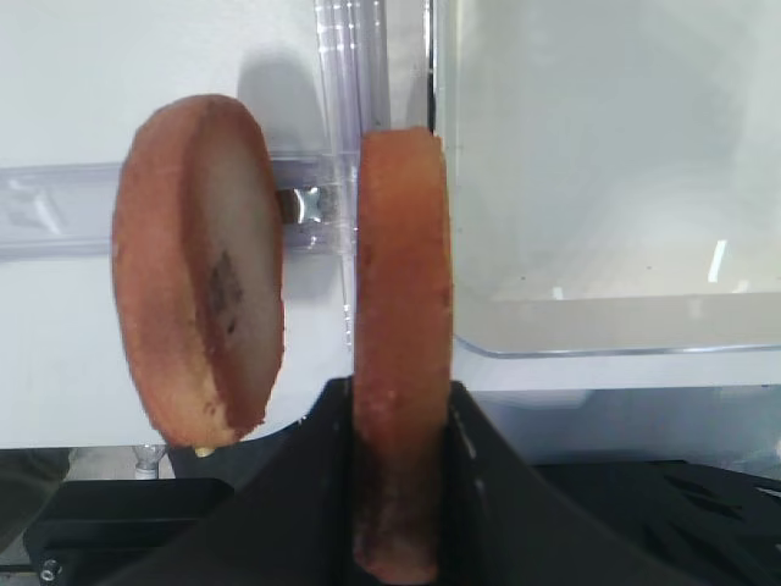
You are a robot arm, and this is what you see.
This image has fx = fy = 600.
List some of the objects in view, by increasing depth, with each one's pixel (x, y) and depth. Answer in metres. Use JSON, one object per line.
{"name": "clear plastic bin", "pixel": [81, 77], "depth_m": 0.200}
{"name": "clear plastic bin", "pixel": [614, 166], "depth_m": 0.211}

